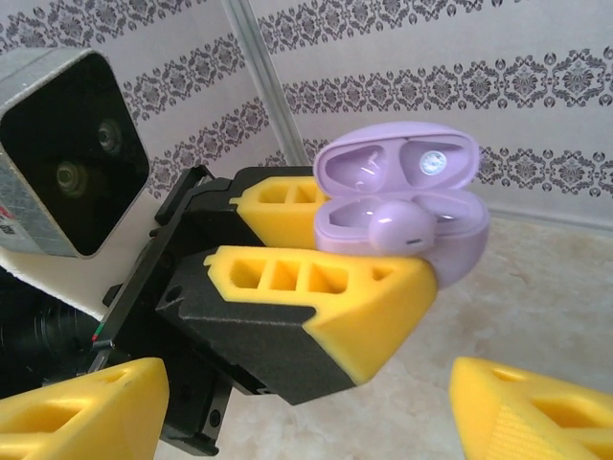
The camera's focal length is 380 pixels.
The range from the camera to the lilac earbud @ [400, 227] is 0.098 metres.
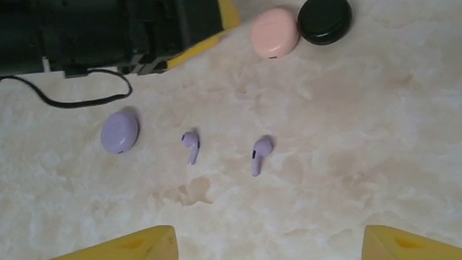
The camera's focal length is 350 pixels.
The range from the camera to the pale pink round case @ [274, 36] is 0.327 metres.
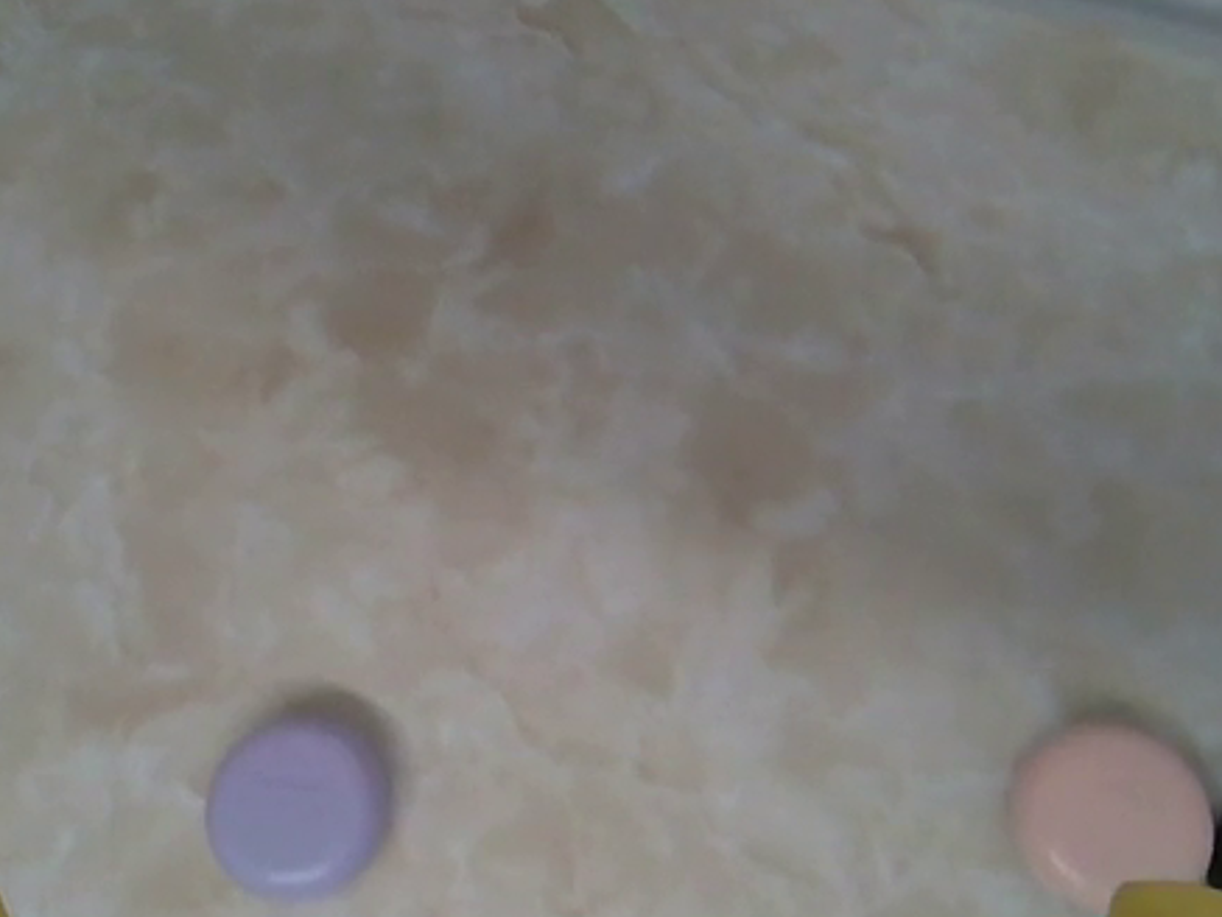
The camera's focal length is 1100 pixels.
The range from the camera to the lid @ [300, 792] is 0.297 metres.
